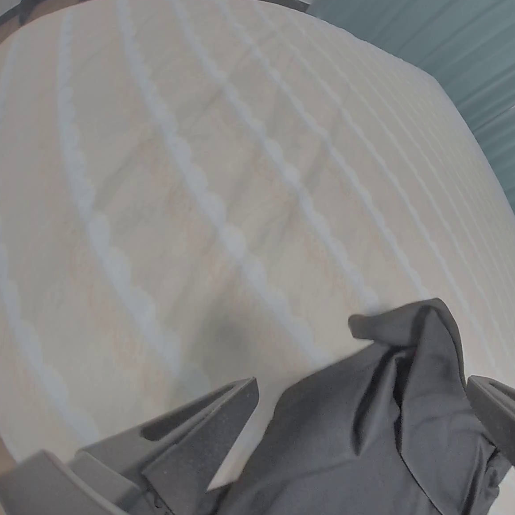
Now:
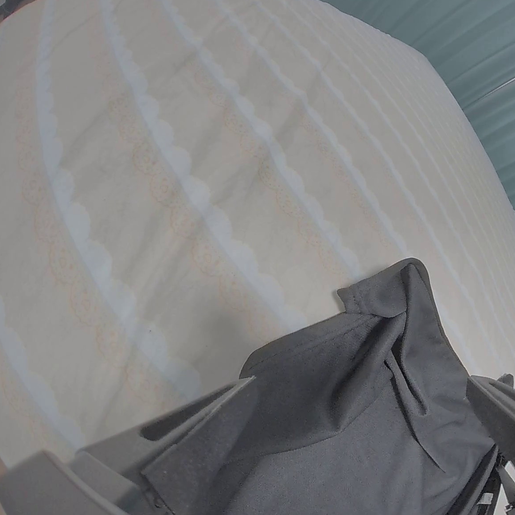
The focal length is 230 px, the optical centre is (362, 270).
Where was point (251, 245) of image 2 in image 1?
[284, 289]
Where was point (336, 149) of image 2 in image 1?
[358, 190]
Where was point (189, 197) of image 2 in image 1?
[226, 245]
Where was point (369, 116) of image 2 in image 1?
[387, 152]
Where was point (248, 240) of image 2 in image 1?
[281, 285]
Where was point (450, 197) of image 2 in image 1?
[461, 227]
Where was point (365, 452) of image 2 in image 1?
[380, 473]
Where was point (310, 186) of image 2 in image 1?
[335, 229]
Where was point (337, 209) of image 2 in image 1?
[359, 251]
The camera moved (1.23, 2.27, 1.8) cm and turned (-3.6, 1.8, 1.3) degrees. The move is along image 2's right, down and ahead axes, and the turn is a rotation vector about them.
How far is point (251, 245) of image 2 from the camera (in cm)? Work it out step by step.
In image 1: (284, 289)
Lens distortion: too large to triangulate
Depth ~ 14.8 cm
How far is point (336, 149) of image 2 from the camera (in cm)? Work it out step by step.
In image 1: (358, 190)
Lens distortion: too large to triangulate
Depth ~ 22.6 cm
